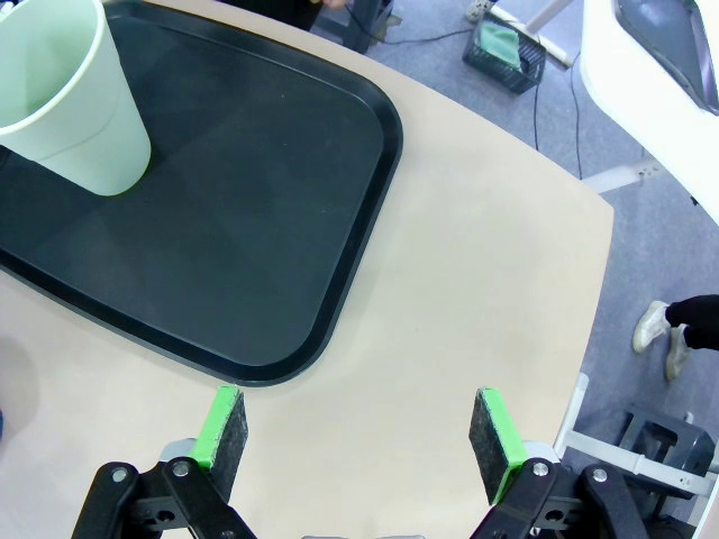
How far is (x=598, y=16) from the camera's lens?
43.0 cm

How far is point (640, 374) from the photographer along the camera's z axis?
1.485 m

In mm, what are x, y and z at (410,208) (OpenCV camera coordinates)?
(42, -60, 336)

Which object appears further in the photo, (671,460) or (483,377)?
(671,460)

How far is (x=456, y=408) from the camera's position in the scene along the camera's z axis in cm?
33.7

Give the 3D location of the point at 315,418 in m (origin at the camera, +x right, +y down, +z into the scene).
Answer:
(-0.036, 0.110, 0.308)

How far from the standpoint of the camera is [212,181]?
295 mm

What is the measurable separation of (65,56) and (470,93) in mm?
1462

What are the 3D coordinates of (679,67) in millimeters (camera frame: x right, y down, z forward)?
(512, -341, 436)

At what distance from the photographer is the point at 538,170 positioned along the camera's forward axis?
37.4cm

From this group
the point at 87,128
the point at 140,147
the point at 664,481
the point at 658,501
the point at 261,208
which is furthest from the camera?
the point at 658,501

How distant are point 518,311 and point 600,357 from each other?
1.383 meters

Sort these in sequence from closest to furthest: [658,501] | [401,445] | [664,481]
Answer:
1. [401,445]
2. [664,481]
3. [658,501]

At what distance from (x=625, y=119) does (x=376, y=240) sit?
1.276 ft

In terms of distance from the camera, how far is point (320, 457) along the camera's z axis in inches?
12.08

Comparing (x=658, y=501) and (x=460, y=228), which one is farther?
(x=658, y=501)

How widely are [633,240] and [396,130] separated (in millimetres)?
1680

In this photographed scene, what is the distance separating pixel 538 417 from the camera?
0.359m

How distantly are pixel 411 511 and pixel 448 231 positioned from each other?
25.3 centimetres

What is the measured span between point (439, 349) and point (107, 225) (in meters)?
0.291

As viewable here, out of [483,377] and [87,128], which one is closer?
[87,128]

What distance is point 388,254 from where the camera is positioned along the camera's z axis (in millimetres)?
329

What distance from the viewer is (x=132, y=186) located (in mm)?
279
